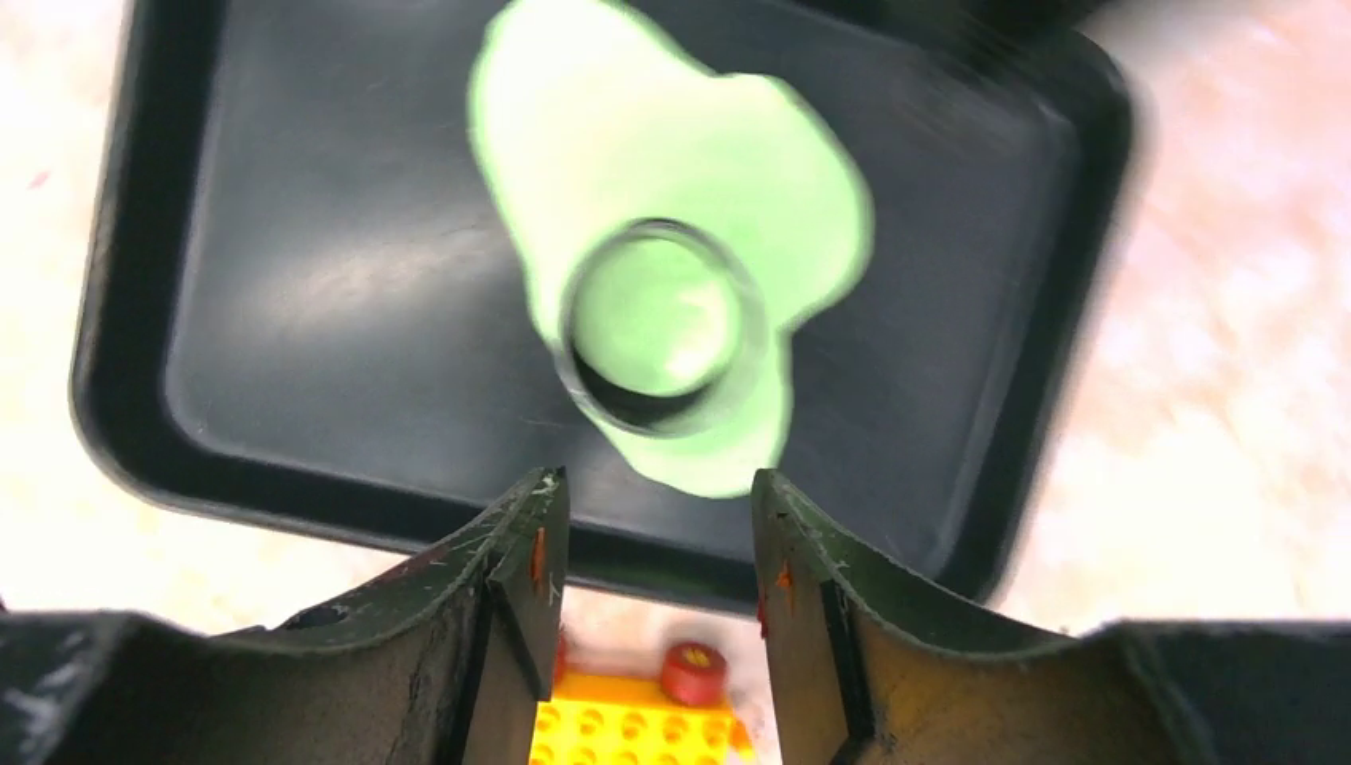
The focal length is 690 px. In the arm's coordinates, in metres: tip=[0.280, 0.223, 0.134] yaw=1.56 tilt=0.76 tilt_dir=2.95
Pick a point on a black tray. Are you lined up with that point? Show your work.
Black tray: at (321, 397)
Spot straight below the gripper: (612, 403)
Error right in the image ~ -0.106 m
Error up in the image ~ 0.004 m
Image right, in the arm's axes = (cos(yaw), sin(yaw)) = (cos(1.56), sin(1.56)) = (0.011, 1.000)
Image up, in the arm's axes = (-sin(yaw), cos(yaw)) = (-1.000, 0.011)
Move = error right * image right + error up * image up = -0.106 * (0.011, 1.000) + 0.004 * (-1.000, 0.011) = (-0.005, -0.106) m
Goal = tip + move = (0.280, 0.223) + (-0.005, -0.106) = (0.275, 0.117) m
Length of the move = sqrt((-0.005)**2 + (-0.106)**2) = 0.106 m
Lined up (within 0.02 m)? 0.106 >= 0.02, so no
